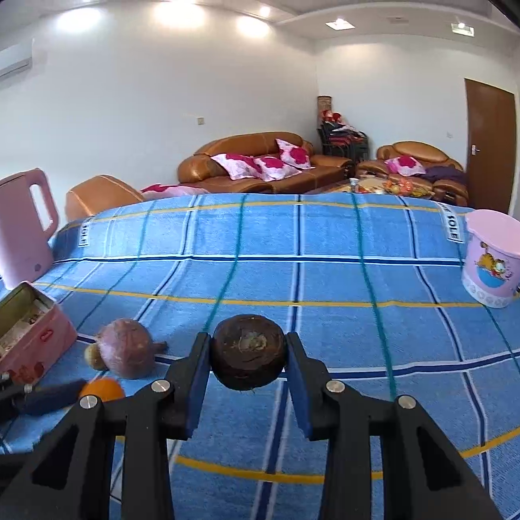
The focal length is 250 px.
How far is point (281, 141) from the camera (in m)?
2.750
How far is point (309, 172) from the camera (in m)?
2.519
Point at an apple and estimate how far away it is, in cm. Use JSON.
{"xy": [127, 348], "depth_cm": 15.7}
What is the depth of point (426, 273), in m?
0.242
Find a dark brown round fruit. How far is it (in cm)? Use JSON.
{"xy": [249, 351], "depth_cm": 10.5}
